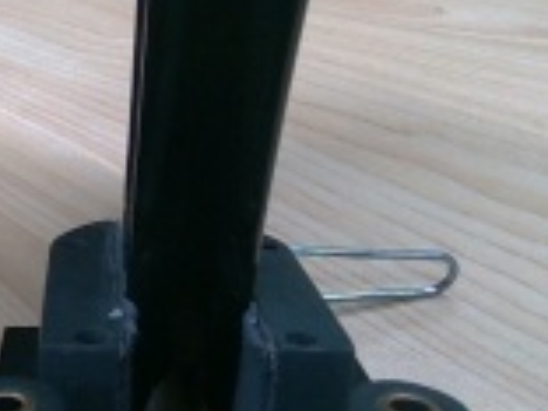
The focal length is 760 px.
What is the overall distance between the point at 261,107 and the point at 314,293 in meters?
0.026

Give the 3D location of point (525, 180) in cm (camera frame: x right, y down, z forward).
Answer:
(7.2, -0.7, 25.0)

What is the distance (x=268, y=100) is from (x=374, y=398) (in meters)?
0.031

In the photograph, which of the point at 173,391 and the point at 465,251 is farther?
the point at 465,251

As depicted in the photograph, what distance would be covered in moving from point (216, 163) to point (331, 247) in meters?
0.149

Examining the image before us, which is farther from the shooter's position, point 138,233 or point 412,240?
point 412,240

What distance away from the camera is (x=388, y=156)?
265mm

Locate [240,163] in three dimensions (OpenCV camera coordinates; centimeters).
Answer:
(-0.4, -0.4, 7.8)

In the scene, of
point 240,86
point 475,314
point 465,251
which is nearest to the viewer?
point 240,86

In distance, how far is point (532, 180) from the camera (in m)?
0.250

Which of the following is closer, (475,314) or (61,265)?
(61,265)

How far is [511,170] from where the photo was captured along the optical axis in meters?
0.256

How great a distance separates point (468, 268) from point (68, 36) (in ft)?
0.768

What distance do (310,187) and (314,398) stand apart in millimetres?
174

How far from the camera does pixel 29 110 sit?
306 mm

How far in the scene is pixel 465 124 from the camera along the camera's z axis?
27.9cm

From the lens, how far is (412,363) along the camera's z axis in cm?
19.0

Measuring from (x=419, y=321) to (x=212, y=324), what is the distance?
12.4cm

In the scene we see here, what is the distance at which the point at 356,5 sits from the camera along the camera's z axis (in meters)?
0.371

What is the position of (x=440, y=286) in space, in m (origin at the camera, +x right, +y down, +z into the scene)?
(0.042, 0.021, 0.211)

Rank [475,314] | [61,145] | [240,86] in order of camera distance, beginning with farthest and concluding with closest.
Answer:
[61,145] → [475,314] → [240,86]

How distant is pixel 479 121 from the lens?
0.923 feet

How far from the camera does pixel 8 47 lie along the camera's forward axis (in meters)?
0.362
